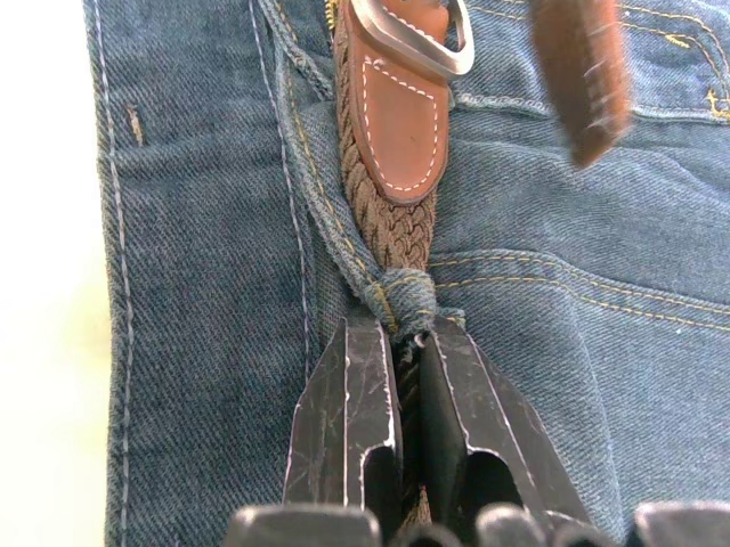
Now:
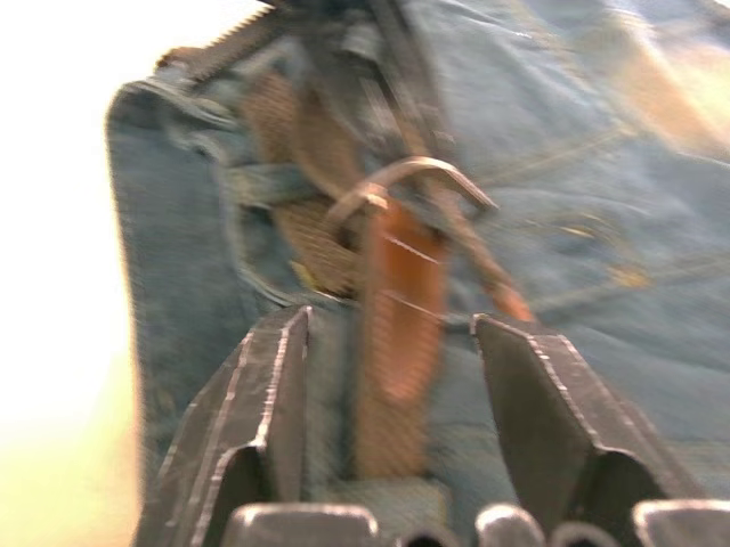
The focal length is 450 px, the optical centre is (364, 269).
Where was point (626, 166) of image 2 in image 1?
out of view
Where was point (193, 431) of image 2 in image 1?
on the gripper
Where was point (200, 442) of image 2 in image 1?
on the gripper
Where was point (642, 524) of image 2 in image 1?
on the gripper
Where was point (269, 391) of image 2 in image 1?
on the gripper
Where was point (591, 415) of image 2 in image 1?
on the gripper
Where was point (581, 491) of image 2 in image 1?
on the gripper
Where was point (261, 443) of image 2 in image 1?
on the gripper
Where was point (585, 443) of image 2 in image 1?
on the gripper
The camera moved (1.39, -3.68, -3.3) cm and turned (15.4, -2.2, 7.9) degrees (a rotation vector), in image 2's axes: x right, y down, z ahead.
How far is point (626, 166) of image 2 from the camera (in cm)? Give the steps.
Same point in image 1: out of view, so can't triangulate
Depth ≈ 24.1 cm
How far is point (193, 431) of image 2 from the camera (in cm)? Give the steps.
Same point in image 1: it moves with the camera, so can't triangulate
Depth ≈ 6.1 cm
